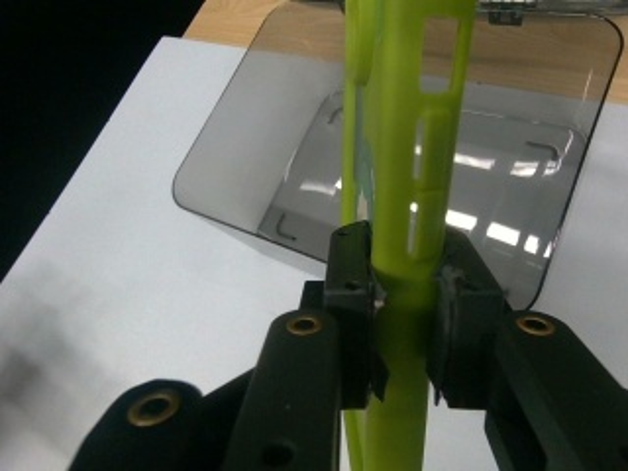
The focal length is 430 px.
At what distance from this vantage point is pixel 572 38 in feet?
0.741

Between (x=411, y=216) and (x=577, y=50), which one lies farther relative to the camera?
(x=577, y=50)

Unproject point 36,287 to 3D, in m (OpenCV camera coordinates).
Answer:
(-0.284, 0.054, 0.464)

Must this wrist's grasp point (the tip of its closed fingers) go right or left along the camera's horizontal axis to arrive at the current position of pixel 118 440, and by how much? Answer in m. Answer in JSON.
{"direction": "left", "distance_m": 0.043}

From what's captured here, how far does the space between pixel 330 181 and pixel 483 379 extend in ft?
0.944

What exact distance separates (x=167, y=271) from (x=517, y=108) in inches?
12.74

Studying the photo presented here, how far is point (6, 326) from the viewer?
1.508ft

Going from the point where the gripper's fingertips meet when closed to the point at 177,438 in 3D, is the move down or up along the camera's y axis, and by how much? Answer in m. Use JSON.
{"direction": "down", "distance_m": 0.019}

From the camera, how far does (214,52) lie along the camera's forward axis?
0.488 metres

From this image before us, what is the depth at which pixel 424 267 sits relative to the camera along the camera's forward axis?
0.273 ft

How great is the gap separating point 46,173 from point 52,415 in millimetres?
395

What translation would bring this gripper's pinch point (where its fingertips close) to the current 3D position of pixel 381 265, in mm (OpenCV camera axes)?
(-5, 0, -26)

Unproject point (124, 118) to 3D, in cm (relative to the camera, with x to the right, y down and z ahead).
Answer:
(-21.6, -13.5, 51.1)

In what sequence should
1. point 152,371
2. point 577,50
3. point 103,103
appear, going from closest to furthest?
point 577,50
point 152,371
point 103,103

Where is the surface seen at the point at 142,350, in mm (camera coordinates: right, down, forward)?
(-145, 98, 377)

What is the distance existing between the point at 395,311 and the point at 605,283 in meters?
0.227

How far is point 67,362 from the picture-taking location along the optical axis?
1.338 feet

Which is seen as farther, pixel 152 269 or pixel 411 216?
pixel 152 269

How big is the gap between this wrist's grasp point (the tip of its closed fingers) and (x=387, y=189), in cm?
3.6

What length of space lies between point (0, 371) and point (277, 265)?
30.6 cm

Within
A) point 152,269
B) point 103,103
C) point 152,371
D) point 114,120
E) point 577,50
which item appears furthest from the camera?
point 103,103

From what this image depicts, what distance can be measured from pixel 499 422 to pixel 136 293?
0.384 meters

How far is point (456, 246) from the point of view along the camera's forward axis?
91 millimetres

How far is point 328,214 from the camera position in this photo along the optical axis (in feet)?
1.131

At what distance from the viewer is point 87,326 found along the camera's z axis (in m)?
0.414

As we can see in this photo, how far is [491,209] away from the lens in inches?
11.44
